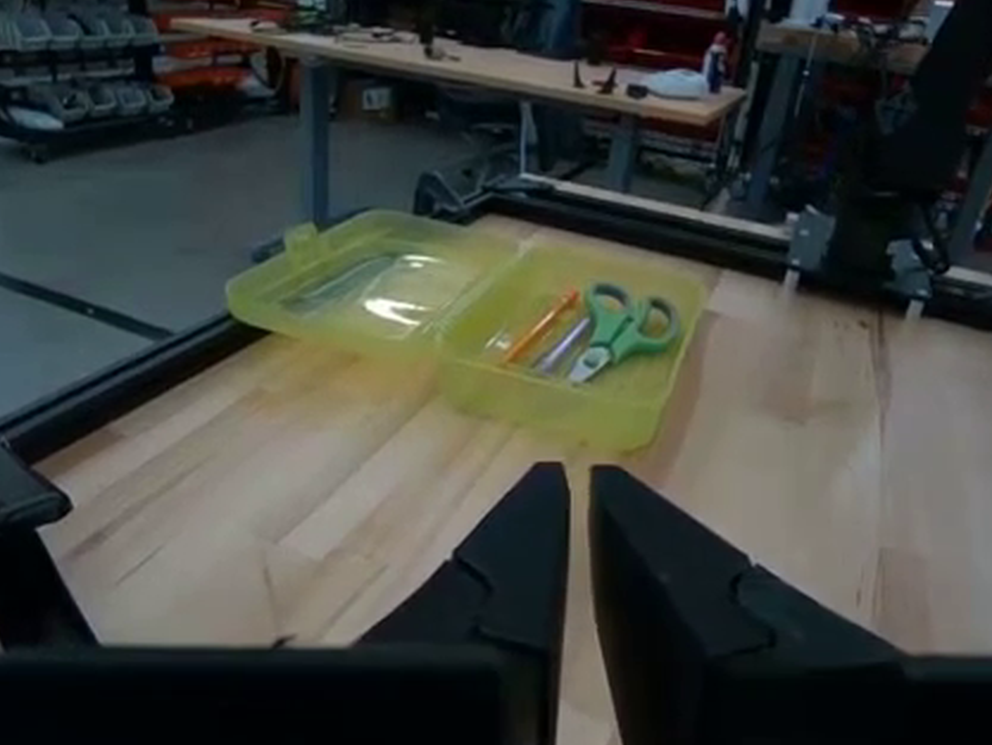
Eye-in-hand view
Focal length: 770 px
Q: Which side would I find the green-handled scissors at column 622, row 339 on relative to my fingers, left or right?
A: Right!
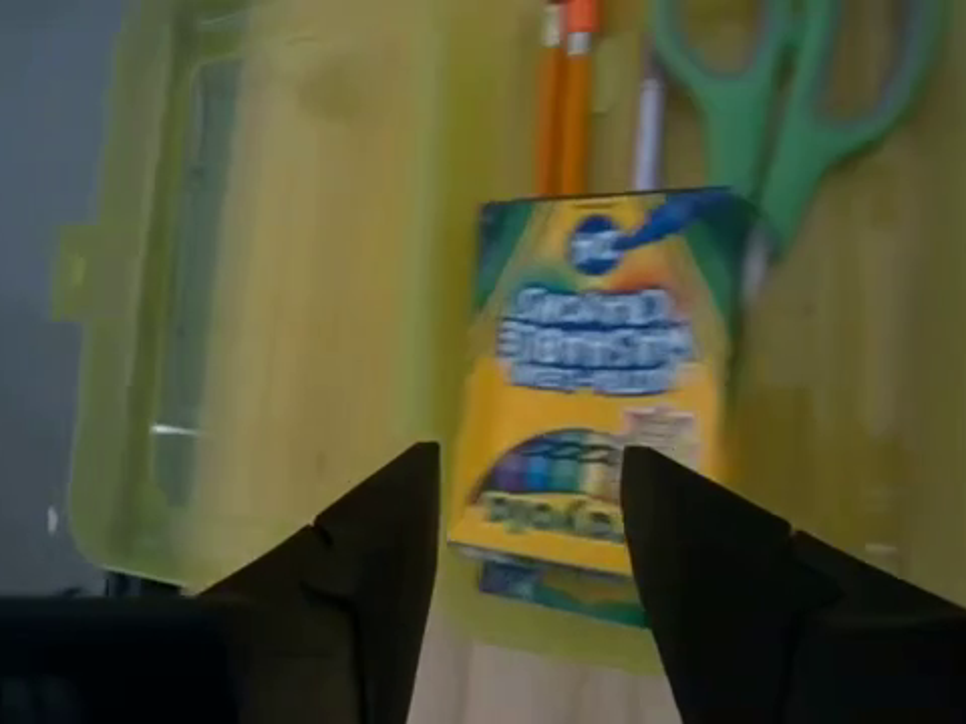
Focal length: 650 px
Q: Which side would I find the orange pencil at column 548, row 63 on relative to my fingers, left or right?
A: Right!
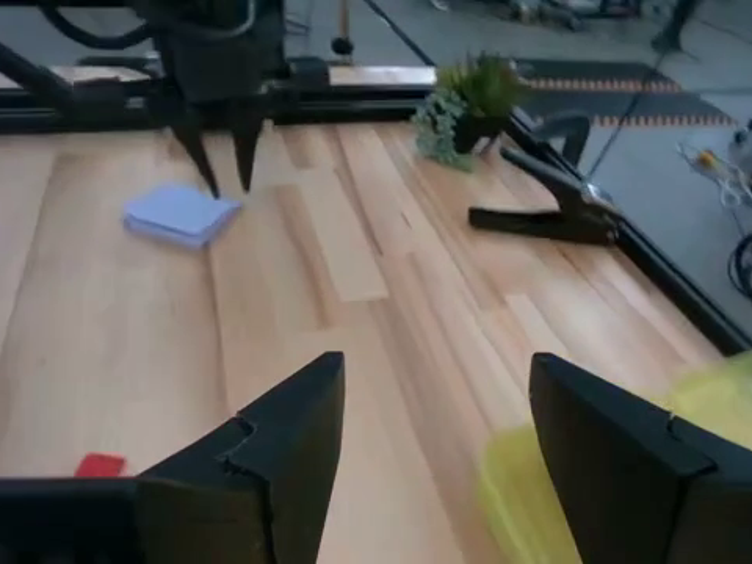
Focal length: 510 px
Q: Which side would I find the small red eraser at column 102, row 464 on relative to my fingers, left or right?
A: Left!
